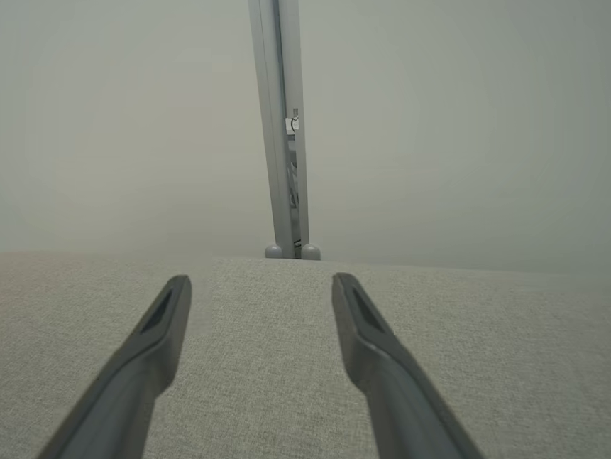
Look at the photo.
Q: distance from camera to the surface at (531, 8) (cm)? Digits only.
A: 50.4
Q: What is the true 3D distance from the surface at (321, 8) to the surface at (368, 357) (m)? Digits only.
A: 0.596
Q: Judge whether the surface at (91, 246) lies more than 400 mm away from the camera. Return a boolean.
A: true
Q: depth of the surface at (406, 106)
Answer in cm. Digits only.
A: 58.7
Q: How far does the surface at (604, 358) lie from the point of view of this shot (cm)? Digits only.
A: 26.4
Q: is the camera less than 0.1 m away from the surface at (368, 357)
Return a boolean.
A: true
